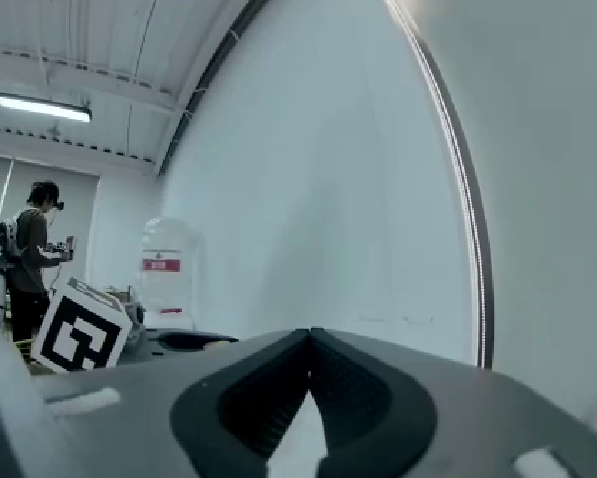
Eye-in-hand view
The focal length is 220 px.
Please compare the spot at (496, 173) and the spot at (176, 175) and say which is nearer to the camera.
the spot at (496, 173)
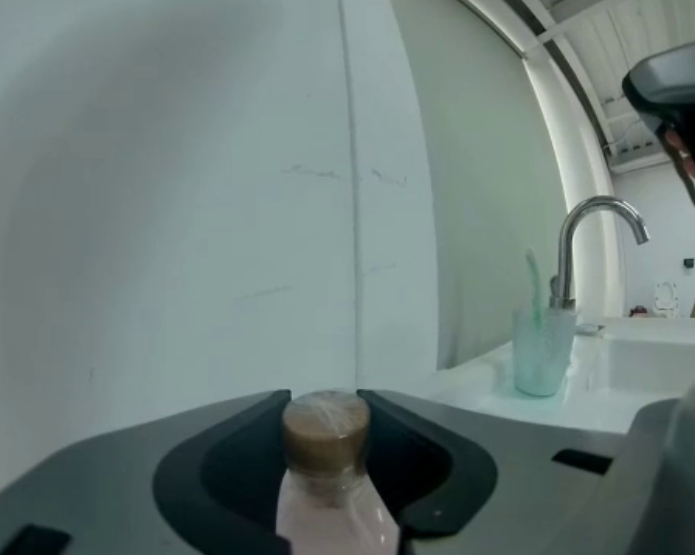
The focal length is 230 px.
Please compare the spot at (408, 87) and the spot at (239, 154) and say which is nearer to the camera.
the spot at (239, 154)
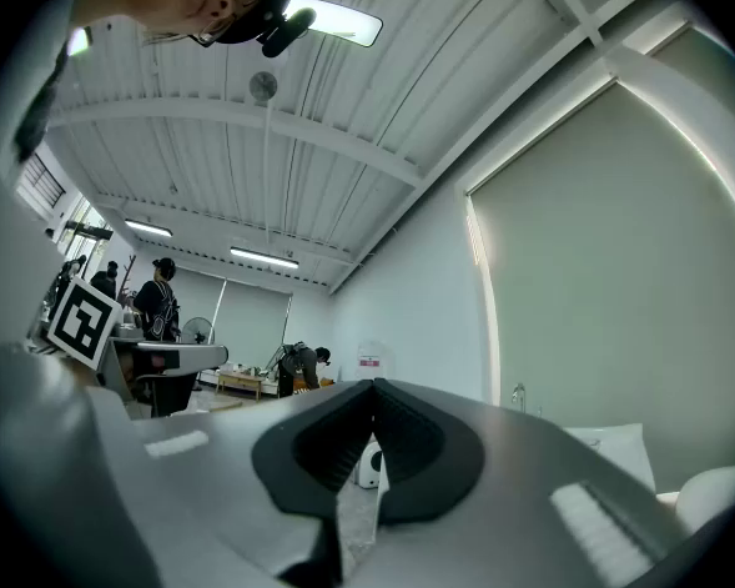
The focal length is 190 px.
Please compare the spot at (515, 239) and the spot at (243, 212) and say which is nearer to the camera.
the spot at (515, 239)
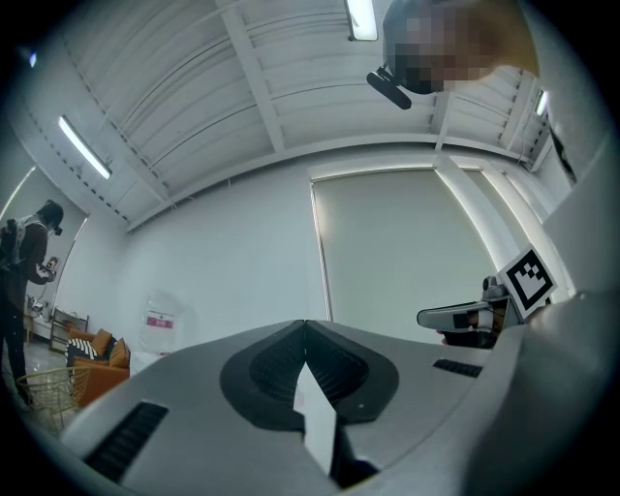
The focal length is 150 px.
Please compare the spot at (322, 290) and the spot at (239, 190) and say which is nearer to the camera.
the spot at (322, 290)
